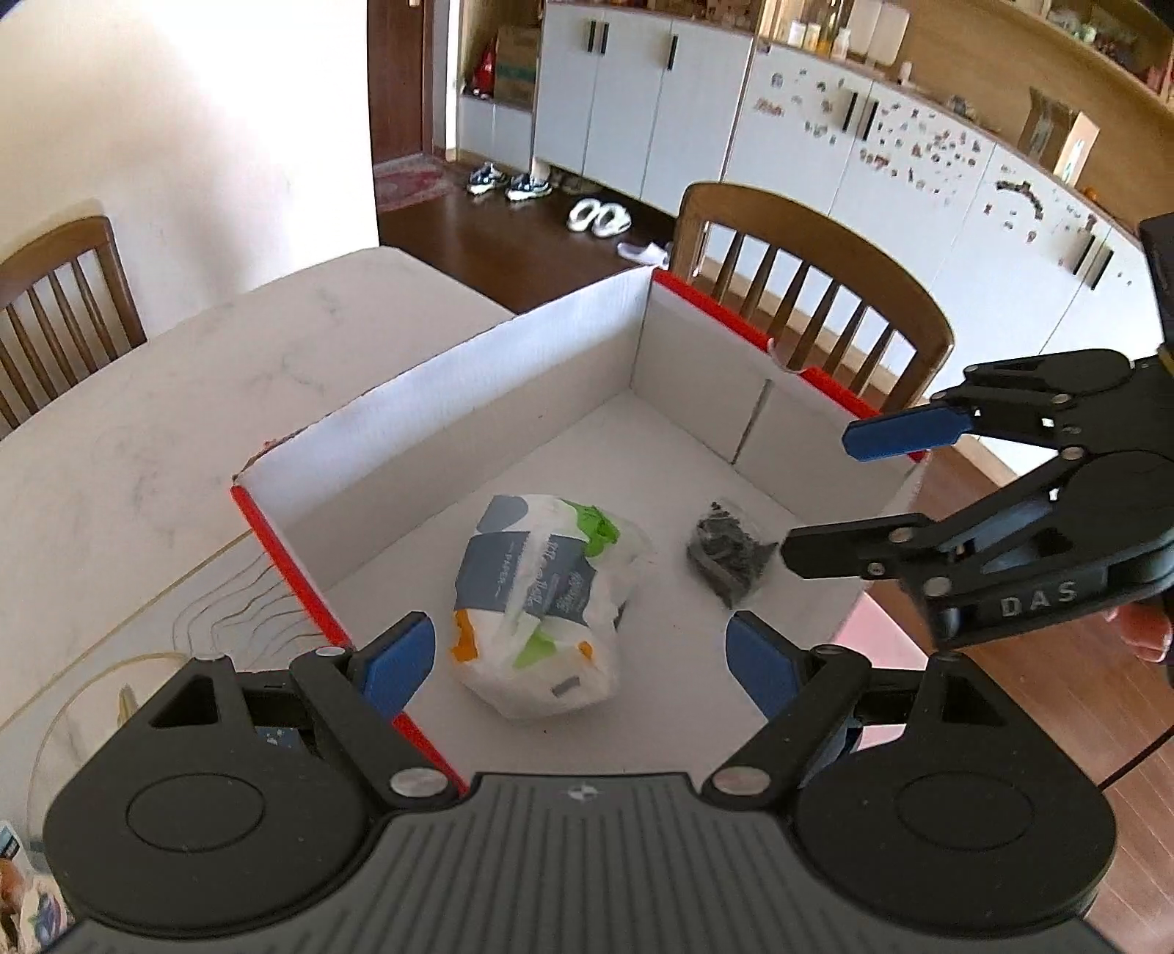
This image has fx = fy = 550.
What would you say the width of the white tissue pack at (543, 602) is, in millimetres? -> 84 mm.
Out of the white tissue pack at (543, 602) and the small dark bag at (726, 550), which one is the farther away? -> The small dark bag.
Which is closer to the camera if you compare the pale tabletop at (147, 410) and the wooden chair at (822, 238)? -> The pale tabletop.
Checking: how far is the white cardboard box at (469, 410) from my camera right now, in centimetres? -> 29.5 cm.
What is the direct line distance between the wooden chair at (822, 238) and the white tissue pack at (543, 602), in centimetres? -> 68.0 cm.
